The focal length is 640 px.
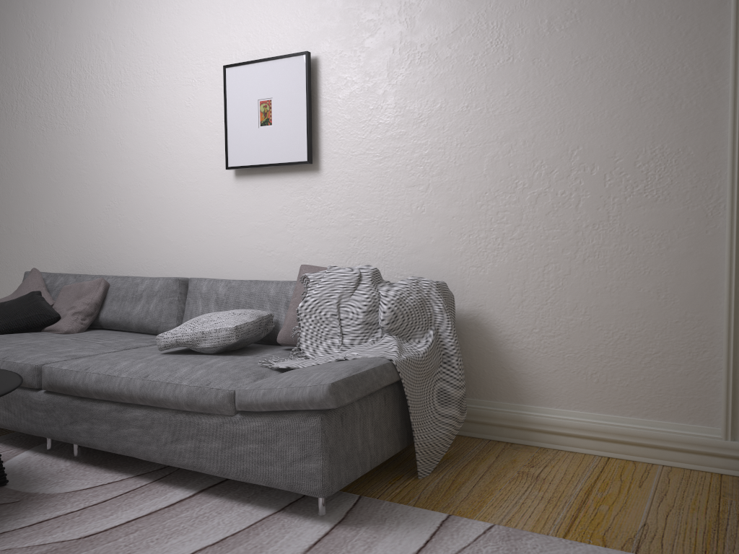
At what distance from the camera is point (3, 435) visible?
315 cm

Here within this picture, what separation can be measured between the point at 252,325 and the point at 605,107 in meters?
1.79

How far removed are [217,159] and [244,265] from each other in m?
0.64

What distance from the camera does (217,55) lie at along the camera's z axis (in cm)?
367

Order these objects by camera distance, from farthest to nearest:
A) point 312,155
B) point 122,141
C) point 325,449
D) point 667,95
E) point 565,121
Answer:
point 122,141 → point 312,155 → point 565,121 → point 667,95 → point 325,449

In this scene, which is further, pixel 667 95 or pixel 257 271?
pixel 257 271

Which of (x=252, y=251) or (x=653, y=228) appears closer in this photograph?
(x=653, y=228)

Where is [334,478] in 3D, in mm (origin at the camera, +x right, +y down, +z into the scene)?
(-201, 667, 2121)

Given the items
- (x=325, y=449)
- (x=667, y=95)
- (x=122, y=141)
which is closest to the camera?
(x=325, y=449)

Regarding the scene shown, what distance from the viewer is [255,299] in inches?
126

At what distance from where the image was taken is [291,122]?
337cm

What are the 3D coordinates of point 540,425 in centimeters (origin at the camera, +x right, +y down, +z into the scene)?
(65, 66, 287)

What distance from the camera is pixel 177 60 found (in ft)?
12.5

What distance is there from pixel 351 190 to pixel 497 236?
0.82 m

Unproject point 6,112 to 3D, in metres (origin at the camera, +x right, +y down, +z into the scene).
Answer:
(-2.81, -1.19, 4.63)

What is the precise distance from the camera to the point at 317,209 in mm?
3405

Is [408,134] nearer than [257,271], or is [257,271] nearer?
[408,134]

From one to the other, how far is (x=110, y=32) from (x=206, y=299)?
200 centimetres

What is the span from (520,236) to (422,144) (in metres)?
0.66

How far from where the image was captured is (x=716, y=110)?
249cm

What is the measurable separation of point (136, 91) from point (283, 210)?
1.37 metres

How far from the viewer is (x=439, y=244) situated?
3.08 m

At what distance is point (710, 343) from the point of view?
255 centimetres
